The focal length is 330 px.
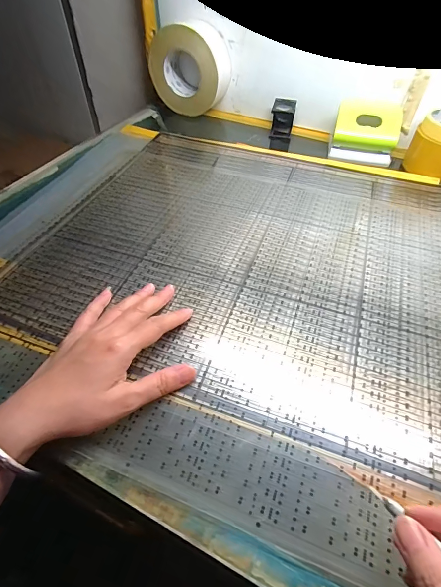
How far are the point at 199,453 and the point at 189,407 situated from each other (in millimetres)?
37

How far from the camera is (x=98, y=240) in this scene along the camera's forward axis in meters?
0.404

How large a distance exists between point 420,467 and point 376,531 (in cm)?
5.7

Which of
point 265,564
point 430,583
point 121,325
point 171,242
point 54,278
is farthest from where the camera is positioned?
point 171,242

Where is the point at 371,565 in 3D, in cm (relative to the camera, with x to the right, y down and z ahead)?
(9.4, 17.0, 20.6)

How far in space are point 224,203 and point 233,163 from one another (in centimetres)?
12.0

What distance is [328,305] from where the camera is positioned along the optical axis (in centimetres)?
34.0

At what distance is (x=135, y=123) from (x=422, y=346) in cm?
62.8

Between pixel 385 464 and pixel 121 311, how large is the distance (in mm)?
247

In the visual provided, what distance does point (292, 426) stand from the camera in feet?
0.845

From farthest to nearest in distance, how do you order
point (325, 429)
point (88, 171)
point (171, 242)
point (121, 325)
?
point (88, 171) → point (171, 242) → point (121, 325) → point (325, 429)

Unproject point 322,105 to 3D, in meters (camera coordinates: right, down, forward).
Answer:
(0.196, -0.364, 0.637)

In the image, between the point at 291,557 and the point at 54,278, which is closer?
the point at 291,557

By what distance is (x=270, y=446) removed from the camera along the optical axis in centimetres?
24.9

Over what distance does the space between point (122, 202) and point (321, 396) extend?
0.358 m

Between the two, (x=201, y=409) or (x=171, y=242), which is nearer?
(x=201, y=409)

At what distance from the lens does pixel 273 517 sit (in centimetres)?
22.1

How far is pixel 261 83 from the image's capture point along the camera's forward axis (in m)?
0.627

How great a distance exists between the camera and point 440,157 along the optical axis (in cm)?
50.2

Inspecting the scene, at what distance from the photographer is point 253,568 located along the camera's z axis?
0.682 feet

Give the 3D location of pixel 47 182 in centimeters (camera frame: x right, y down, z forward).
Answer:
(-26.1, -16.7, 49.8)

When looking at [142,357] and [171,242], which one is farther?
[171,242]

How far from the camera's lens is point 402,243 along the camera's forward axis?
407mm
